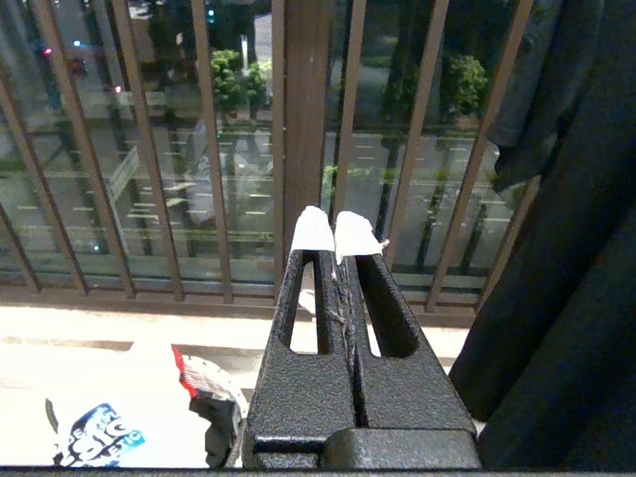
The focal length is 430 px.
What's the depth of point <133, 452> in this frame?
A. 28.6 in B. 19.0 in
A. 28.6 in

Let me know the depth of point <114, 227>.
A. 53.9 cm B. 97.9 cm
B. 97.9 cm

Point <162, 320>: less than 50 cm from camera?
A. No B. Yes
A. No

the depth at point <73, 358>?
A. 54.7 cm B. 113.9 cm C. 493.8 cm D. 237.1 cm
B. 113.9 cm

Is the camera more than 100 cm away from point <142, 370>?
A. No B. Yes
A. No

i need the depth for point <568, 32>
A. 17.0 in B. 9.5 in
A. 17.0 in

